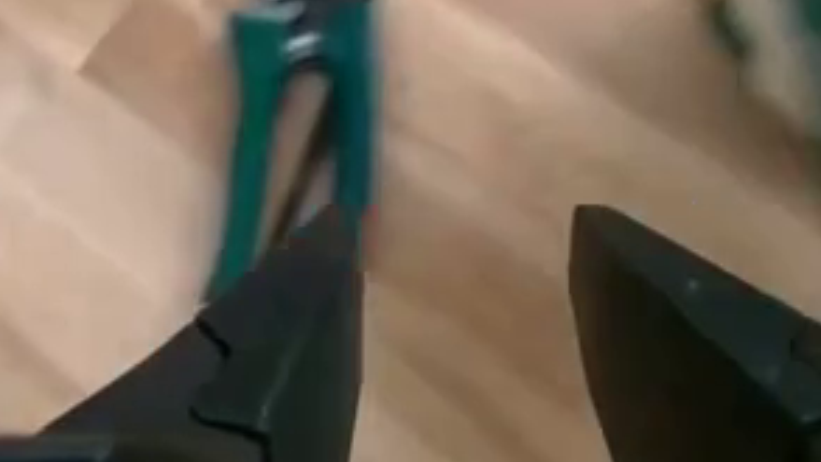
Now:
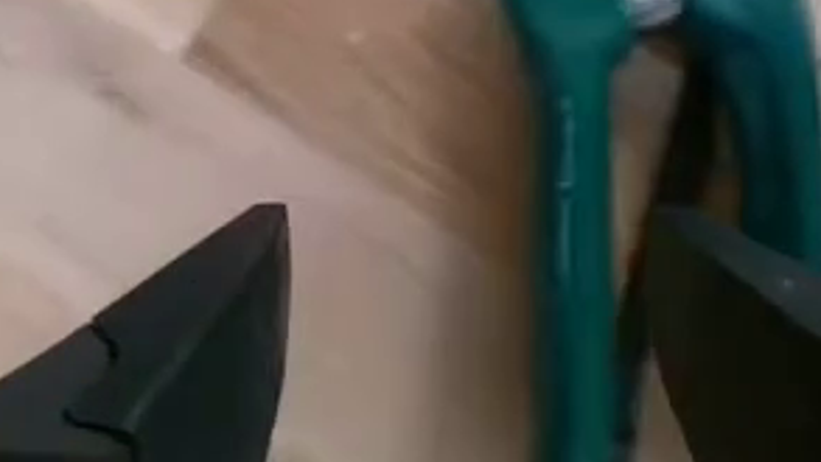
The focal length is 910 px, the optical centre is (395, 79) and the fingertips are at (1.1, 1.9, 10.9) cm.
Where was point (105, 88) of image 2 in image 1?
[40, 85]
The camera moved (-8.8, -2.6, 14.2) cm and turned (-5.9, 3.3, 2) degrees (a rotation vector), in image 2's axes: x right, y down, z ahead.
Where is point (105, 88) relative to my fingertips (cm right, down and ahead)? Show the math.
Match in image 1: (40, 85)
Lens distortion: small
Without the rotation = (40, 85) rotated by (5.9, -3.3, -2) degrees = (-25, 4)
Disparity in x = -25 - 105 = -130 px
Pixels from centre = -25 - 395 = -420 px
Depth = (focal length * move right - pixels from centre * move ahead) / disparity = (910 * (-8.8) - (-420) * 14.2) / (-130) = (-8008 - (-5964)) / (-130) = -2044 / (-130) = 15.7 cm
Right of the camera = (x - centre x) * depth / focal length = (105 - 395) * 15.7 / 910 = -5.0 cm
Down from the camera = (y - centre y) * depth / focal length = (88 - 79) * 15.7 / 910 = 0.2 cm
Offset = (right, down, depth) - fingertips = (-5.0, 0.2, 15.7) - (1.1, 1.9, 10.9) = (-6.1, -1.7, 4.8) cm
Between the fingers? no
